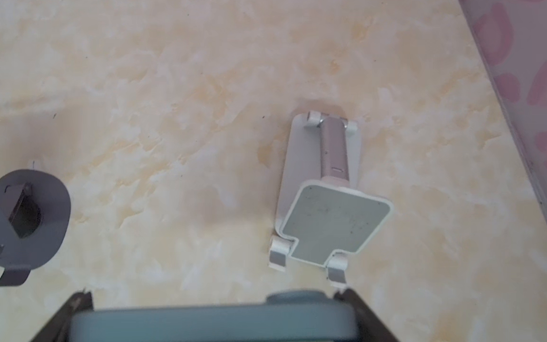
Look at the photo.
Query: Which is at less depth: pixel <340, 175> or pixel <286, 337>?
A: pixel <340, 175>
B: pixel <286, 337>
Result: B
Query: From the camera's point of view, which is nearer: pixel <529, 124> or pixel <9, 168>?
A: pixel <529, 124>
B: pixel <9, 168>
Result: B
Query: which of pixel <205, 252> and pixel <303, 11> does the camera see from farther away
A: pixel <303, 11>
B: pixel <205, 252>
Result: A
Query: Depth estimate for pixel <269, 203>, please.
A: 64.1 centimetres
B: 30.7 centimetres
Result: B
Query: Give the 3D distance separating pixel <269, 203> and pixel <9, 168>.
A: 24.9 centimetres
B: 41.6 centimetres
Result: A
